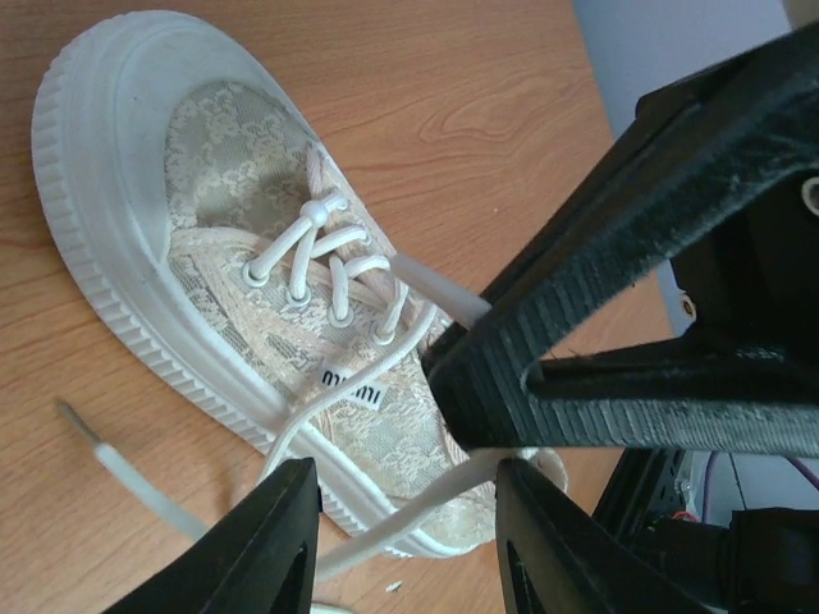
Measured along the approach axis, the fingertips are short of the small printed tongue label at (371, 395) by 0.073 meters.
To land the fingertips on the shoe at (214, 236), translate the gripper 0.060 meters to the left, 0.027 meters up and 0.078 meters forward.
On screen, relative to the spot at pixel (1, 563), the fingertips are higher.
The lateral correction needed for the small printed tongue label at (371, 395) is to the left.
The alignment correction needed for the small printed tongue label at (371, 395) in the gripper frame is 0.013 meters to the left and 0.029 meters down.
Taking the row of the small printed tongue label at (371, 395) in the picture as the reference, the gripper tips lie below it.
